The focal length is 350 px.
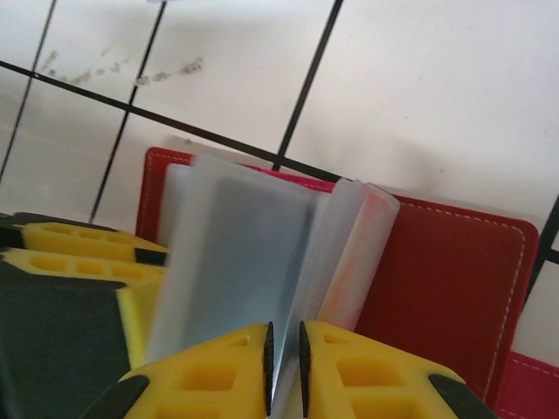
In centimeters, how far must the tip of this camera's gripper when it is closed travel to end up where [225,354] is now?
2.6

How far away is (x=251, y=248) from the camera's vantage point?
9.4 cm

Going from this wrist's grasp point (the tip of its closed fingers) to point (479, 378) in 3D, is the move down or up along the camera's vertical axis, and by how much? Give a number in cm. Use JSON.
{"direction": "down", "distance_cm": 1.8}

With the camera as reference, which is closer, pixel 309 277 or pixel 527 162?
pixel 309 277

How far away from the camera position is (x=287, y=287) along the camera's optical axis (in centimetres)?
9.3

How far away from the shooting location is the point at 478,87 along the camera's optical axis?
12.0 cm

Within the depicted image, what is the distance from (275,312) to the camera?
0.094m

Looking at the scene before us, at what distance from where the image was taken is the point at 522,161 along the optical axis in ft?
0.369

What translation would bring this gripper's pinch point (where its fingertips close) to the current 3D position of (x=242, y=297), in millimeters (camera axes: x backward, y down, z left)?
(-3, -11, 12)

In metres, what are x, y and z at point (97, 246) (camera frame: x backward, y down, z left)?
(-0.136, 0.013, 0.072)

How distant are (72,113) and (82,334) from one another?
162 mm

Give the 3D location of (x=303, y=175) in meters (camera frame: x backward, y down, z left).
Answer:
(-0.144, -0.016, -0.010)

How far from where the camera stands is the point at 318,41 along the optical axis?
0.479 ft

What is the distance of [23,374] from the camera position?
3.73 inches

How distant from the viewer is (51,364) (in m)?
0.098

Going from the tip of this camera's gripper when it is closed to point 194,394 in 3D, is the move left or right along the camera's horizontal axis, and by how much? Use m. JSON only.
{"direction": "left", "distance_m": 0.016}

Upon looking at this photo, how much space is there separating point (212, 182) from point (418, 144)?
0.077 m

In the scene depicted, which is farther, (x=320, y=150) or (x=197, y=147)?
(x=197, y=147)

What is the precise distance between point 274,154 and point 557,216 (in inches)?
4.05

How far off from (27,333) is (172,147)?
0.350 feet

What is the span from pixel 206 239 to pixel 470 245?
0.086 meters

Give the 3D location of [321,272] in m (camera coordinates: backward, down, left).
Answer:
(-0.091, 0.016, -0.011)

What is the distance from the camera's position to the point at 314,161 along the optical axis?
14.3cm

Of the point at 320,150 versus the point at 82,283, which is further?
the point at 320,150

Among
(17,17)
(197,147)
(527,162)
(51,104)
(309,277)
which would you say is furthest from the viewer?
(17,17)

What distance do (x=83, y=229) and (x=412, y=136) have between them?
140mm

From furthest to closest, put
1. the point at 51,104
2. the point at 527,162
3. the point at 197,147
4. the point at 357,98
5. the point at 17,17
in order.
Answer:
1. the point at 17,17
2. the point at 51,104
3. the point at 197,147
4. the point at 357,98
5. the point at 527,162
